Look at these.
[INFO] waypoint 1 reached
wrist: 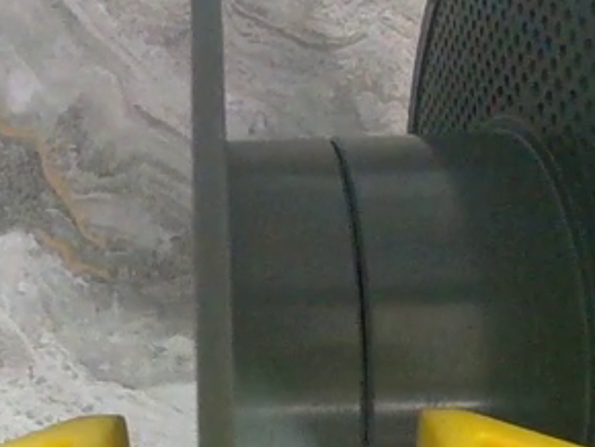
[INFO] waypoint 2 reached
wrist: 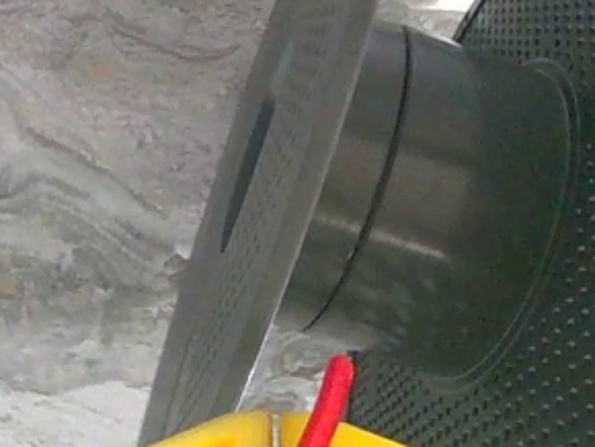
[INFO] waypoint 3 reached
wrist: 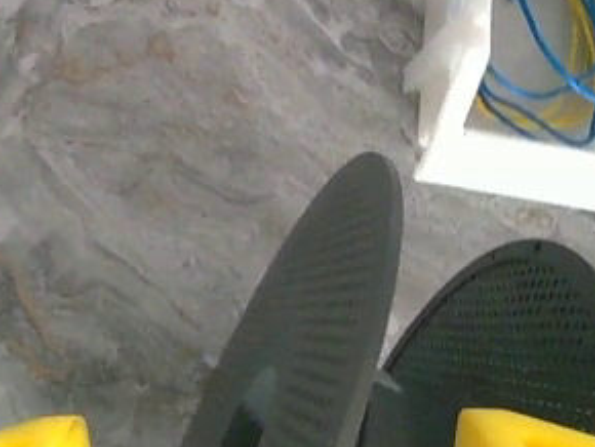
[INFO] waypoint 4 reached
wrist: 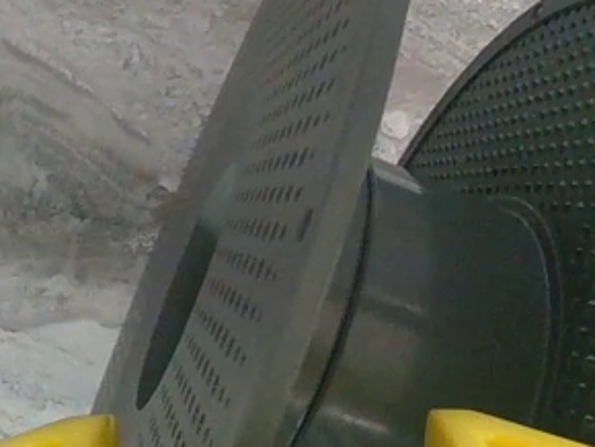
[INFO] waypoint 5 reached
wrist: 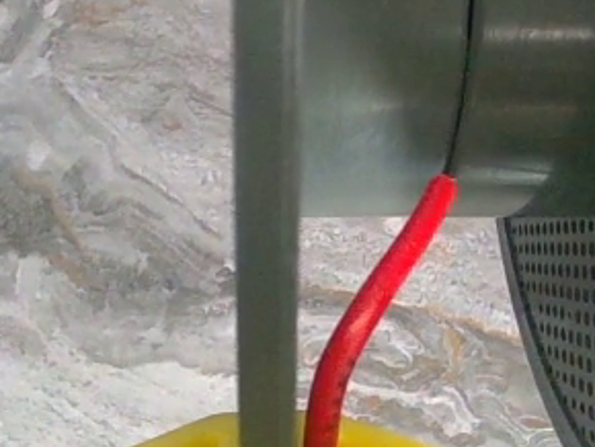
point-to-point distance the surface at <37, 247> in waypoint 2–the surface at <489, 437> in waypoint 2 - 18.7 cm
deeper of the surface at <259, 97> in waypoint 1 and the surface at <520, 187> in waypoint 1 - The surface at <259, 97> in waypoint 1
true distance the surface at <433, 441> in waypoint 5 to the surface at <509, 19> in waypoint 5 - 32.1 cm
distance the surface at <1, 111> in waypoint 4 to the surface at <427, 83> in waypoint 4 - 14.9 cm
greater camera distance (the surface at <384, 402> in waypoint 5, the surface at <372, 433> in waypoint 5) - The surface at <384, 402> in waypoint 5
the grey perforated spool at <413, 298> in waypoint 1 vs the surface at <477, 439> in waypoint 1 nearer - The surface at <477, 439> in waypoint 1
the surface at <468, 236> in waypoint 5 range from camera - 41.1 cm
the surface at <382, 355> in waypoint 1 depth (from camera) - 11.6 cm
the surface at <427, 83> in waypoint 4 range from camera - 29.0 cm
